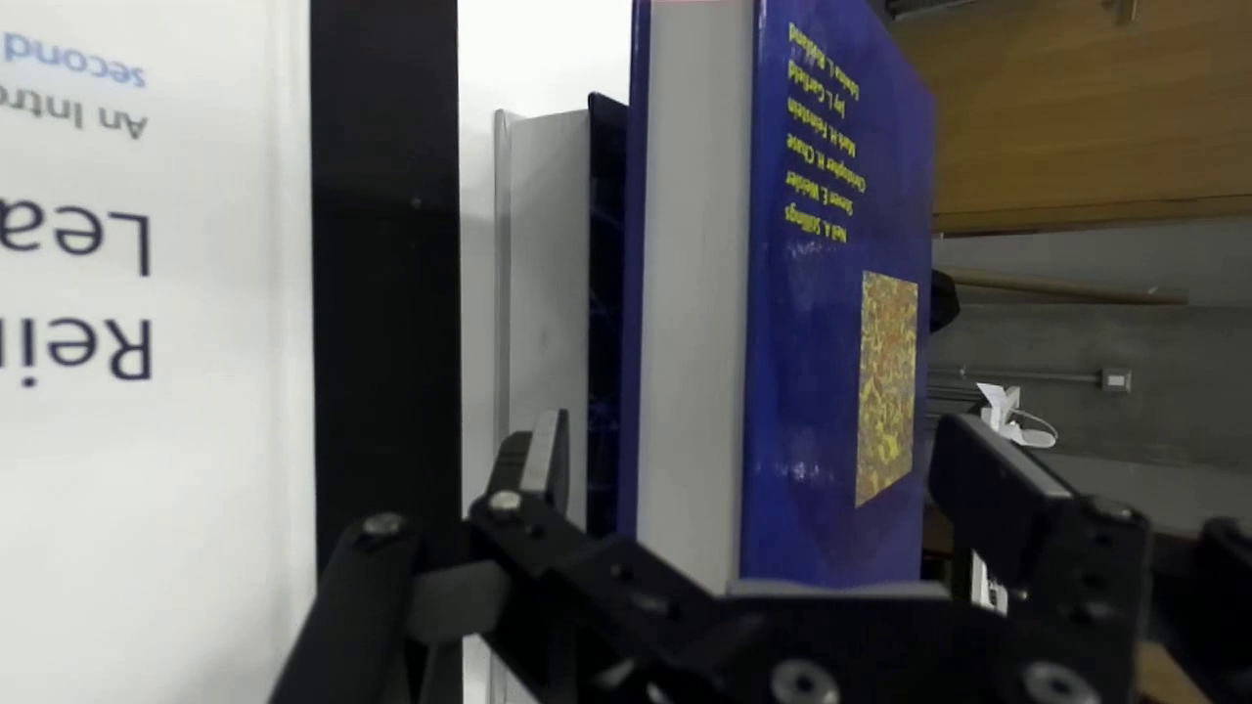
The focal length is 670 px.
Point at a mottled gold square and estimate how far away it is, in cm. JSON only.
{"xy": [888, 294], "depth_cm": 23.2}
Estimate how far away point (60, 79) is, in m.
0.114
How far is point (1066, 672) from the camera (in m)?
0.070
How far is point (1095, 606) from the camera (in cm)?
8.4
